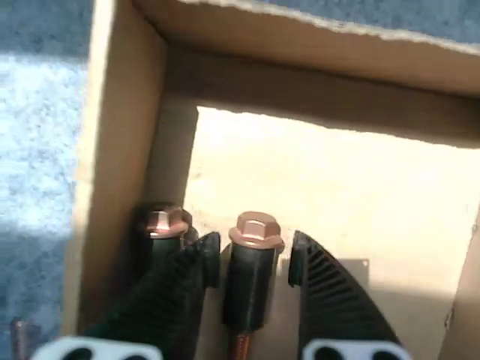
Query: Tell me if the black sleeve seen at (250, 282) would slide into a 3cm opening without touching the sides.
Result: yep
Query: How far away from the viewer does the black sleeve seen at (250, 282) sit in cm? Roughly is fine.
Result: I'd say 12cm.
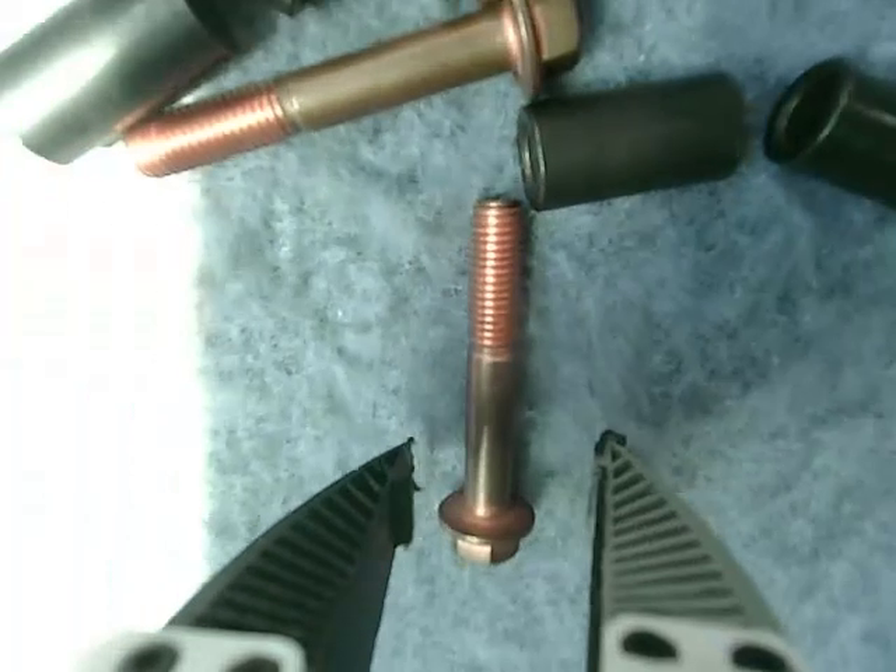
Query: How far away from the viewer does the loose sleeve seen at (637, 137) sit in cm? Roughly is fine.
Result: I'd say 10cm.
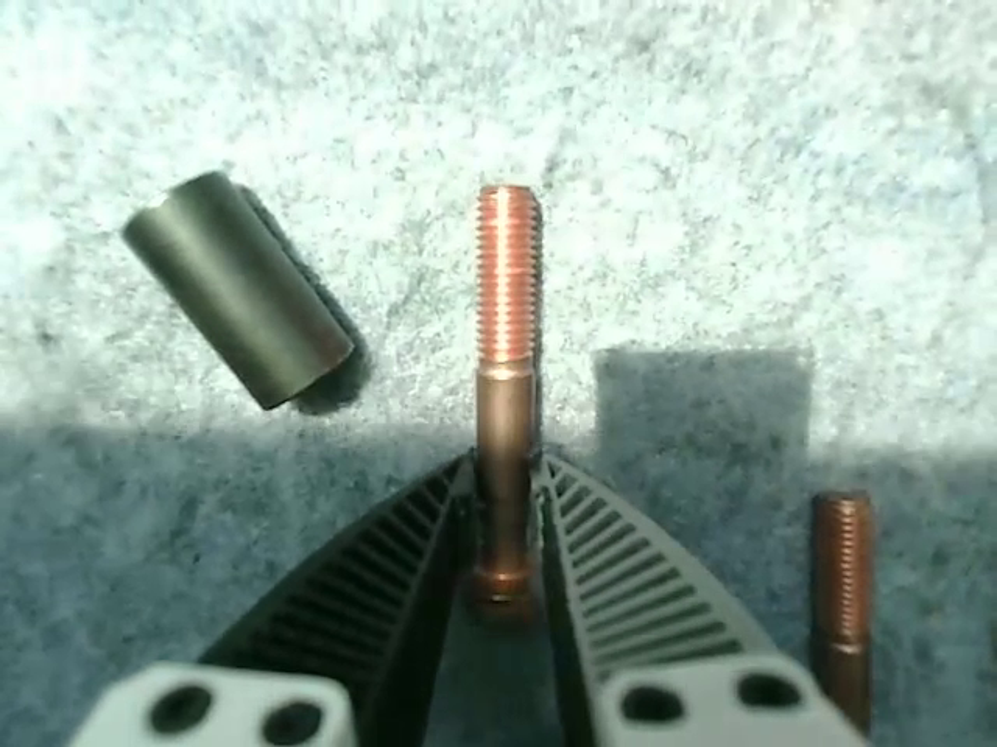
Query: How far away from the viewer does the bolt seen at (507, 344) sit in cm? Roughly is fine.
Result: I'd say 12cm.
